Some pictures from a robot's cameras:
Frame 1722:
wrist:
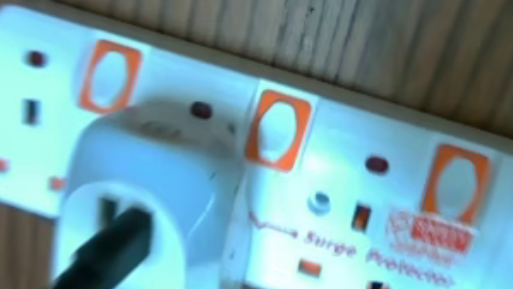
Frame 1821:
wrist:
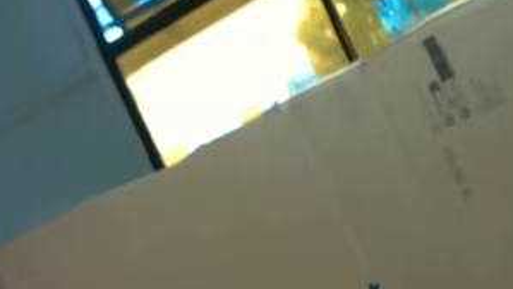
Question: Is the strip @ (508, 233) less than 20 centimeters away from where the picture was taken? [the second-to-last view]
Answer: Yes

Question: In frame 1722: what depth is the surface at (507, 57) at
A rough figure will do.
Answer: 16 centimeters

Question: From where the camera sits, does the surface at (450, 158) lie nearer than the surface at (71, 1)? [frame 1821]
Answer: Yes

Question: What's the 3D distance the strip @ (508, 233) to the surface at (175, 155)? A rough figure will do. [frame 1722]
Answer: 10 centimeters

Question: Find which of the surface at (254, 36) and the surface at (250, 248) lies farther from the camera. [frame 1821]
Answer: The surface at (254, 36)

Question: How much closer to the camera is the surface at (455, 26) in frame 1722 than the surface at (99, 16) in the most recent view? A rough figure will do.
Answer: 300 centimeters

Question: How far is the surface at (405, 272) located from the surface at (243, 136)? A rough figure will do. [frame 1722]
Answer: 7 centimeters

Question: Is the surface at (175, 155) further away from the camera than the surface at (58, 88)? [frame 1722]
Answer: No

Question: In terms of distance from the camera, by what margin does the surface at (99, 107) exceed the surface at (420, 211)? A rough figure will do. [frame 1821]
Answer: 233 centimeters

